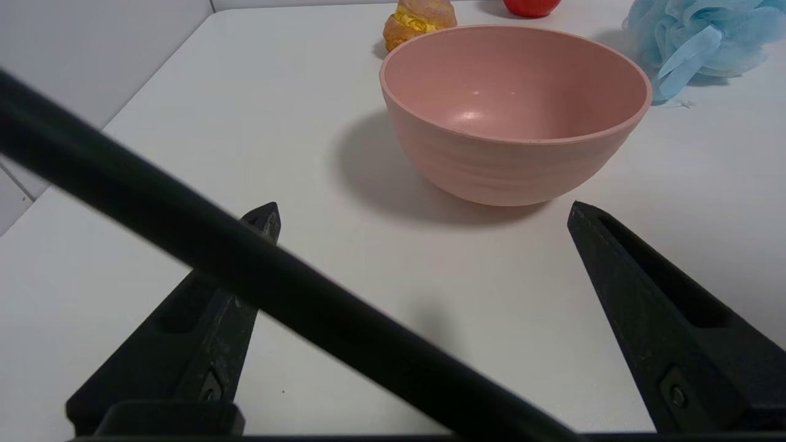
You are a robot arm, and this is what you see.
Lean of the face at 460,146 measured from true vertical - 13°
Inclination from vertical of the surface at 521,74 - 15°
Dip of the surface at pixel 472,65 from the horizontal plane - 80°
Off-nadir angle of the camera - 45°
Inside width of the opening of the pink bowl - 0.137 meters
